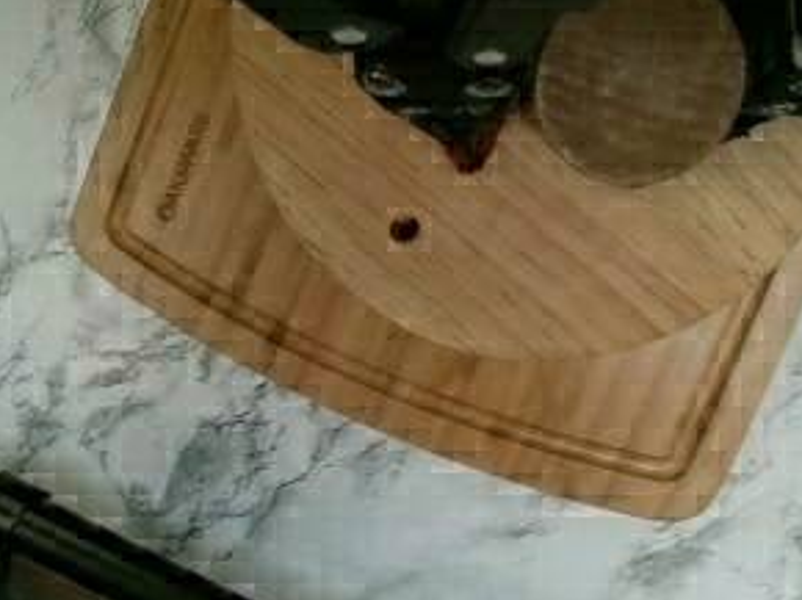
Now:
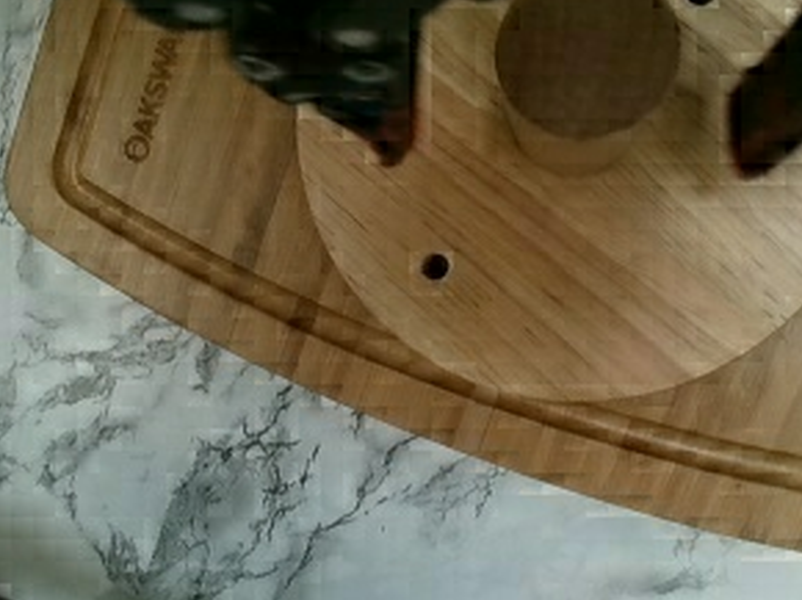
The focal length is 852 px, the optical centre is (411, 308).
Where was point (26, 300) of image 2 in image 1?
[77, 310]
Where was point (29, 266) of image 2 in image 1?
[80, 287]
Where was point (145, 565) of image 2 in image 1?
[156, 506]
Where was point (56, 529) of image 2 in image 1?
[91, 477]
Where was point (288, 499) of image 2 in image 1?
[261, 462]
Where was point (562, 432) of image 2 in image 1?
[450, 421]
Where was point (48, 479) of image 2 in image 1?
[87, 441]
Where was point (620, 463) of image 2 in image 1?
[487, 444]
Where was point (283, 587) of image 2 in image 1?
[255, 524]
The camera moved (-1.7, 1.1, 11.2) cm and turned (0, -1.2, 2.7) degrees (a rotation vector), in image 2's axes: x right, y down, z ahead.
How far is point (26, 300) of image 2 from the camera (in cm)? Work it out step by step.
In image 1: (77, 310)
Lens distortion: small
With the camera's turn undone = (77, 310) rotated by (0, 1.2, -2.7) degrees = (98, 325)
Disparity in x = 98 − 26 = 72 px
Pixels from centre = 98 − 411 = -313 px
Depth = (focal length × move right − pixels from centre × move ahead) ÷ disparity = (852 × (-1.7) − (-313) × 11.2) ÷ 72 = (-1448.4 − (-3505.6)) ÷ 72 = 2057.2 ÷ 72 = 28.6 cm
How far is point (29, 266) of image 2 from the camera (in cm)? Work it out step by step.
In image 1: (80, 287)
Lens distortion: small
With the camera's turn undone = (80, 287) rotated by (0, 1.2, -2.7) degrees = (100, 302)
Disparity in x = 100 − 29 = 71 px
Pixels from centre = 100 − 411 = -311 px
Depth = (focal length × move right − pixels from centre × move ahead) ÷ disparity = (852 × (-1.7) − (-311) × 11.2) ÷ 71 = (-1448.4 − (-3483.2)) ÷ 71 = 2034.8 ÷ 71 = 28.7 cm
